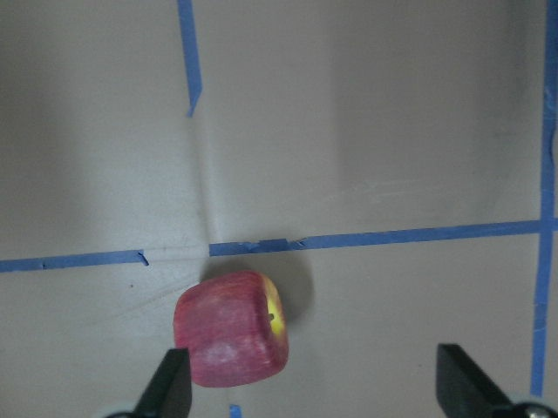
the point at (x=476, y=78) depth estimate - 271 mm.
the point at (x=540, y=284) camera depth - 303 mm.
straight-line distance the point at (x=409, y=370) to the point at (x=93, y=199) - 279 mm.
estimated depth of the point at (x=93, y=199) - 300 mm.
